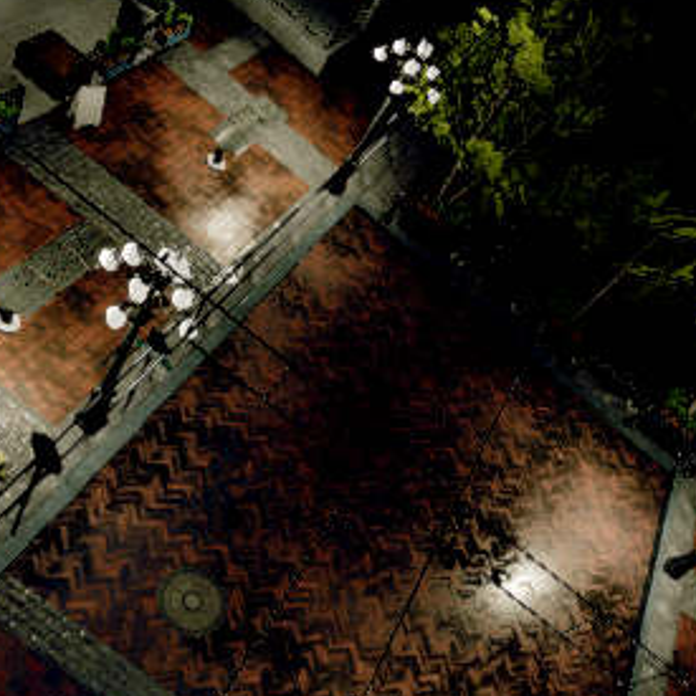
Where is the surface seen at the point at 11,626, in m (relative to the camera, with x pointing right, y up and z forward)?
(-4.30, -3.55, 9.75)

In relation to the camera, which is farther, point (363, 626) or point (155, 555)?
point (363, 626)

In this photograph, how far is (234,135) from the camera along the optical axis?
17.1 metres

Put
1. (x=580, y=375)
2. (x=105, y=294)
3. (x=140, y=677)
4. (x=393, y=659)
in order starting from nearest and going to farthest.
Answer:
(x=140, y=677), (x=393, y=659), (x=105, y=294), (x=580, y=375)

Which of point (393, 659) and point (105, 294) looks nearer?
point (393, 659)

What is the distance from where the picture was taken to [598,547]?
1625 centimetres

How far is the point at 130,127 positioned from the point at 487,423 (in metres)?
9.15

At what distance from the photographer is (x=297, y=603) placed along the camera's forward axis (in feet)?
39.4

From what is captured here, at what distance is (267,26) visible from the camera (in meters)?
21.1

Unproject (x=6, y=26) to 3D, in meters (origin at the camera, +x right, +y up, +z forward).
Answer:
(-6.49, 5.90, 16.45)

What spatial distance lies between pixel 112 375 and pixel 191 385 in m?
2.55

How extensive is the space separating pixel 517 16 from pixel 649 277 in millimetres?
5599

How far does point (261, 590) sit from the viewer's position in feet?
38.8

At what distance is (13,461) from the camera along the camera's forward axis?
1103 cm

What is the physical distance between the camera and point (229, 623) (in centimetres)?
1124

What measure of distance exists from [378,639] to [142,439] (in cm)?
487

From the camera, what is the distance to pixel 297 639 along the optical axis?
11.6 metres

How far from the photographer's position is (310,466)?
13.8m

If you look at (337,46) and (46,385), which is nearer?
(46,385)

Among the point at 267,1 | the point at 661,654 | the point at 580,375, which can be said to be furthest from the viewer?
the point at 267,1

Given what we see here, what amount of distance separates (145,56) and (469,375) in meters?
9.49

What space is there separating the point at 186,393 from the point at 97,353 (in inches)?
60.6

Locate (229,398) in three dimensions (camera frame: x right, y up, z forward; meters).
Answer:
(-2.04, -0.93, 13.81)
